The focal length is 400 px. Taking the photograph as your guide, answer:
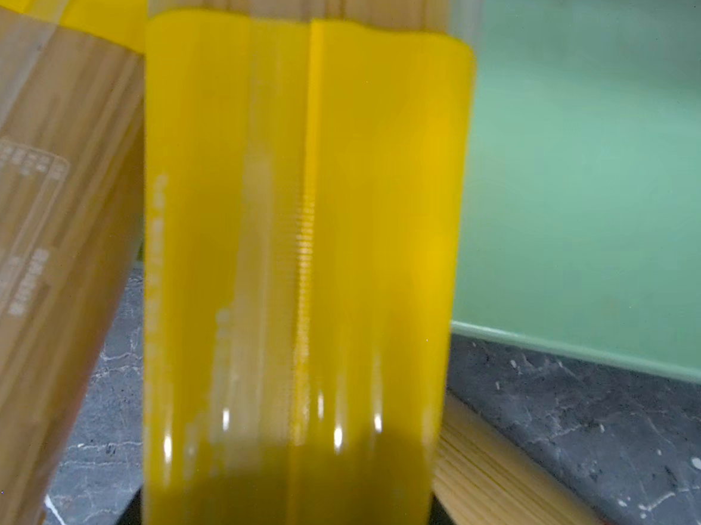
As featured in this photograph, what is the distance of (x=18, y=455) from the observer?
7.3 cm

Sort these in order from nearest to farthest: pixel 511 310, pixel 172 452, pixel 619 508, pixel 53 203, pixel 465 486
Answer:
pixel 172 452, pixel 53 203, pixel 511 310, pixel 465 486, pixel 619 508

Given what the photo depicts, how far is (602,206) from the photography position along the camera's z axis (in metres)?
0.134

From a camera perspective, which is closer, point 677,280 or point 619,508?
point 677,280

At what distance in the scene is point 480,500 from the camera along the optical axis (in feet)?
0.663

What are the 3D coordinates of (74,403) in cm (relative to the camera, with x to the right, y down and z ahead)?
(-6.1, 2.9, 8.3)

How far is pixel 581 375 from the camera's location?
10.11 inches

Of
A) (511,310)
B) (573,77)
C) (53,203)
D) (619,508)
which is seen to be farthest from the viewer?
(619,508)

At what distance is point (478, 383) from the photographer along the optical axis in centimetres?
24.3

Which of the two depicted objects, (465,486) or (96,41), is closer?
(96,41)

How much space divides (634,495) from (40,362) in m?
0.284

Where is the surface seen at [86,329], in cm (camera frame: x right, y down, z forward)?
(-5.9, 1.4, 8.3)

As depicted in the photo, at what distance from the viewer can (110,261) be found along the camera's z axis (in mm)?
87

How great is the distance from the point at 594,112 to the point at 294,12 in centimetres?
11.9

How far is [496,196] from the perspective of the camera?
128 mm

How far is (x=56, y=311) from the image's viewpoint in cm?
7.7

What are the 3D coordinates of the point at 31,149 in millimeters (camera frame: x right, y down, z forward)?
(-72, -24, 79)

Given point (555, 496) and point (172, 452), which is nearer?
point (172, 452)

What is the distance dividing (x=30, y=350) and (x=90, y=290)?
0.61 inches

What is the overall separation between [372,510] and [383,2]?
76mm

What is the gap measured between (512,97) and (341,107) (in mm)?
96

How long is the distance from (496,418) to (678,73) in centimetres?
16.9

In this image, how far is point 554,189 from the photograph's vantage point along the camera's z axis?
13.2cm
